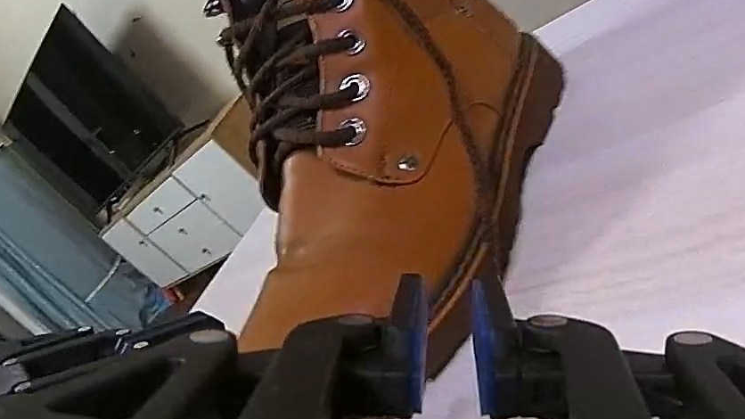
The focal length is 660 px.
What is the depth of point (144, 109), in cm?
239.4
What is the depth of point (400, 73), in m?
0.273
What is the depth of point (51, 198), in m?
2.877
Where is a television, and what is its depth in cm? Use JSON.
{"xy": [85, 87], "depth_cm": 242.8}
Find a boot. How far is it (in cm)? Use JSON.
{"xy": [388, 105], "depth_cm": 26.9}
